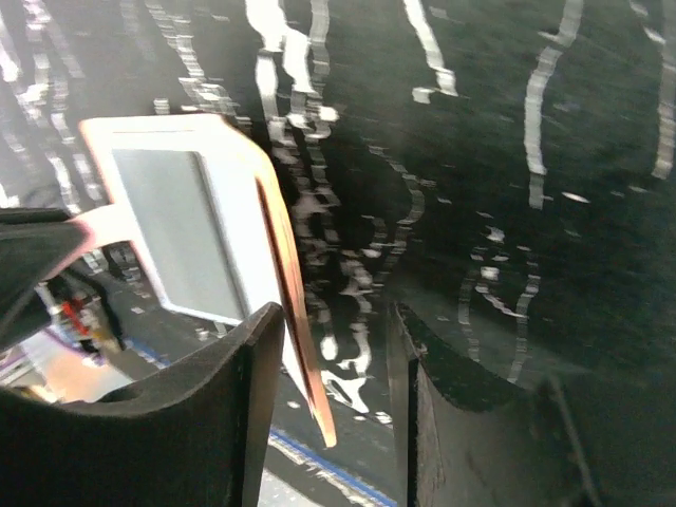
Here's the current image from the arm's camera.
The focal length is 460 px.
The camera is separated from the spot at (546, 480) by 4 cm.
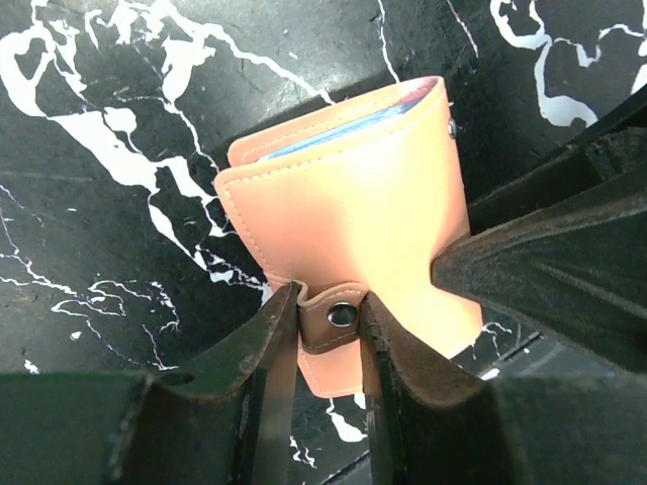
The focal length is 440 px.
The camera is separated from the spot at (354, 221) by 14 cm.
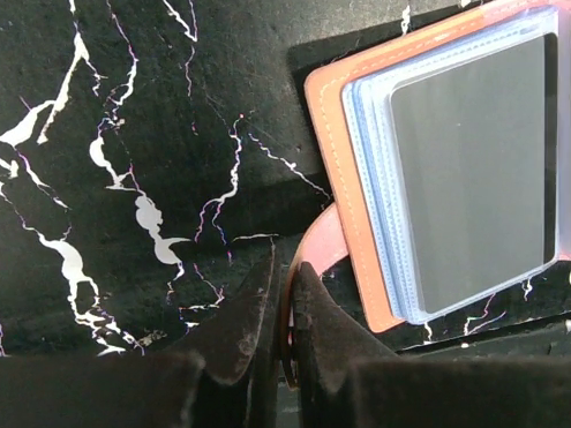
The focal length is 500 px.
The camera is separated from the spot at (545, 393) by 3 cm.
